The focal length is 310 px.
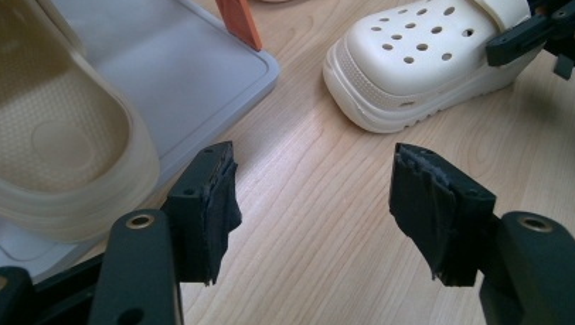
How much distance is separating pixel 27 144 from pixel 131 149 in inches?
2.46

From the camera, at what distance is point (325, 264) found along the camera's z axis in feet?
0.688

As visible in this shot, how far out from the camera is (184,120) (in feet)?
0.758

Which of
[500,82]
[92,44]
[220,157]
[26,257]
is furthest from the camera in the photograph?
[500,82]

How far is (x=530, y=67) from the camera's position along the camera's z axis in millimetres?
384

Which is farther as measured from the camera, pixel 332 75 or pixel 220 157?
pixel 332 75

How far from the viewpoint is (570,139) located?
1.086 feet

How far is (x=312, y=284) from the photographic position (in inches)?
7.93

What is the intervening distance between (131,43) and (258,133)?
13.3 centimetres

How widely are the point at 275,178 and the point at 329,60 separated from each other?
11.7cm

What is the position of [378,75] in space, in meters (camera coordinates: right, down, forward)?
(0.068, -0.065, 0.229)

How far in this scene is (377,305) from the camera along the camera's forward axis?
204mm

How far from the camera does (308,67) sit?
30.0 centimetres

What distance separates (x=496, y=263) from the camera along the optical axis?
0.231 ft

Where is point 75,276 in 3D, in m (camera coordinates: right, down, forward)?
(-0.045, 0.024, 0.065)

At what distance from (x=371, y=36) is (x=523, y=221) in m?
0.207

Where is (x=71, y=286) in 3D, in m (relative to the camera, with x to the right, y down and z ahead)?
(-0.046, 0.026, 0.064)

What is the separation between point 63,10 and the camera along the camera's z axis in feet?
0.841

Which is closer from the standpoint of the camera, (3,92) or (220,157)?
(220,157)

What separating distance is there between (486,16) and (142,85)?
0.915 ft

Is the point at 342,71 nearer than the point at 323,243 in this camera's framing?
No

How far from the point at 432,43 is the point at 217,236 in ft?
0.782

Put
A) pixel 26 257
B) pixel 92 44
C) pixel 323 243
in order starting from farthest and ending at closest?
pixel 92 44 → pixel 323 243 → pixel 26 257
